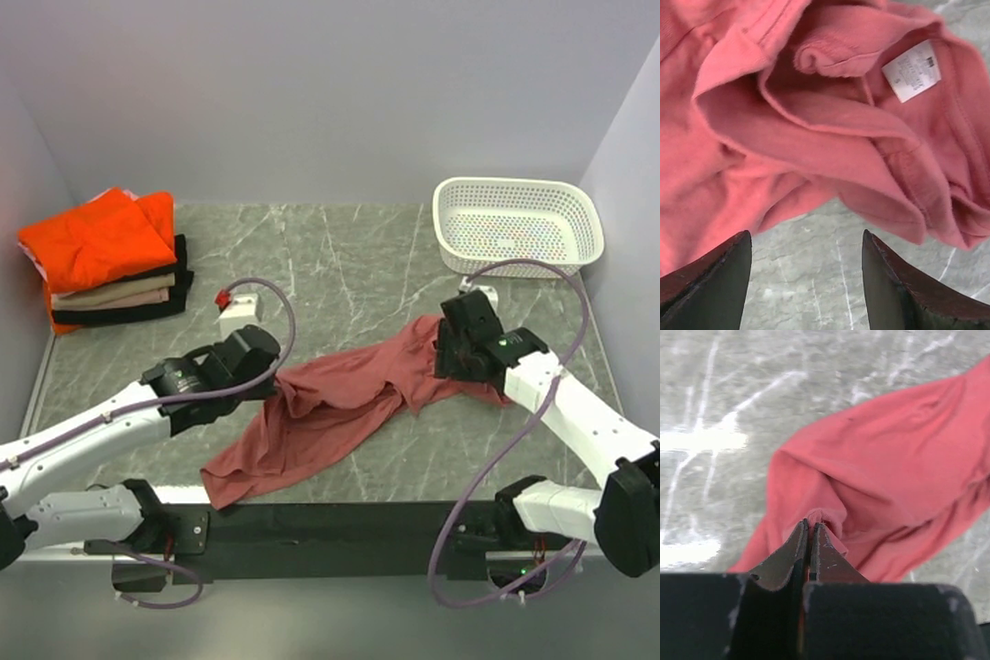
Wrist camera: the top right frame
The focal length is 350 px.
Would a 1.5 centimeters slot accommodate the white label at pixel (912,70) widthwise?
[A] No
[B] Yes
[A]
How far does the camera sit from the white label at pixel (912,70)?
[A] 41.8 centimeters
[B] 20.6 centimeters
[B]
